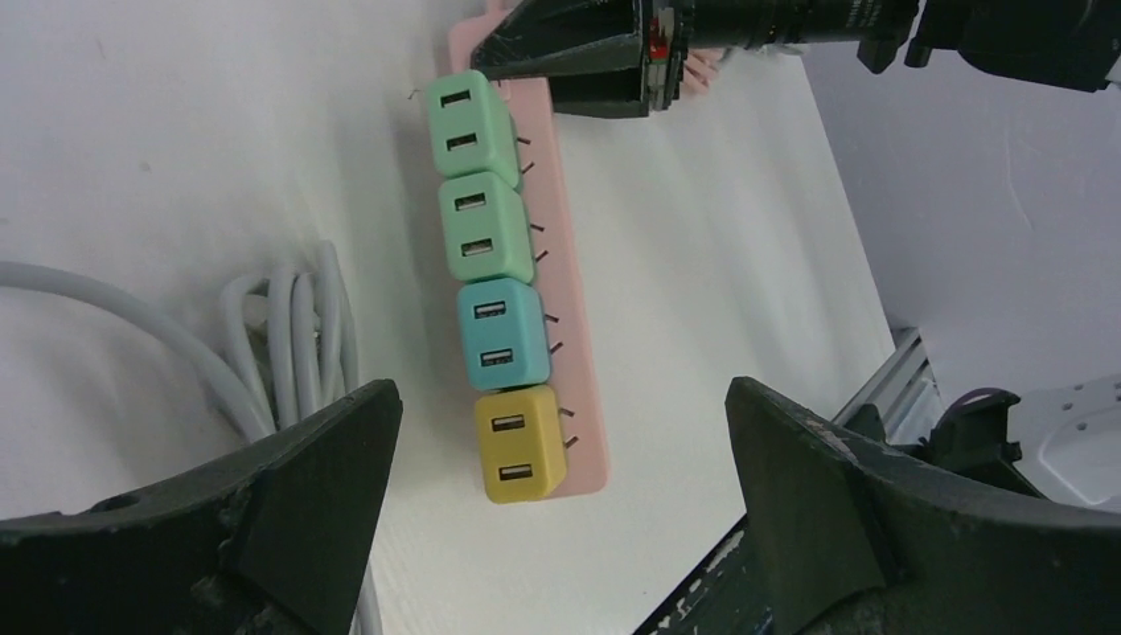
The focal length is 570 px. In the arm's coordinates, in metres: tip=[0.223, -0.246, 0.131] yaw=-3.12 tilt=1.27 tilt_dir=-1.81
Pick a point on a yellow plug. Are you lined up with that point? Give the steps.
Yellow plug: at (516, 416)
Spot straight below the gripper: (378, 429)
Offset right in the image ≈ 0.027 m
Offset up in the image ≈ 0.001 m
Image right, in the arm's axes = (cos(yaw), sin(yaw)) = (cos(-3.12), sin(-3.12)) = (-1.000, -0.022)
Image up, in the arm's axes = (-sin(yaw), cos(yaw)) = (0.022, -1.000)
Move = offset right · image right + offset up · image up = 0.027 · (-1.000, -0.022) + 0.001 · (0.022, -1.000) = (-0.027, -0.002) m
New position = tip + move = (0.223, -0.246) + (-0.027, -0.002) = (0.196, -0.248) m
Distance to move = √((-0.027)² + (-0.002)²) = 0.027 m
Lined up (within 0.02 m)? 0.027 ≥ 0.02, so no
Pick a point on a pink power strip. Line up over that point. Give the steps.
Pink power strip: at (526, 98)
Spot straight below the gripper: (378, 429)
Offset right in the image ≈ 0.030 m
Offset up in the image ≈ 0.142 m
Image right, in the arm's axes = (cos(yaw), sin(yaw)) = (cos(-3.12), sin(-3.12)) = (-1.000, -0.022)
Image up, in the arm's axes = (-sin(yaw), cos(yaw)) = (0.022, -1.000)
Move = offset right · image right + offset up · image up = 0.030 · (-1.000, -0.022) + 0.142 · (0.022, -1.000) = (-0.027, -0.143) m
New position = tip + move = (0.223, -0.246) + (-0.027, -0.143) = (0.196, -0.389) m
Distance to move = √((-0.027)² + (-0.143)²) = 0.146 m
Lined up to begin with (within 0.02 m)? 0.146 ≥ 0.02, so no
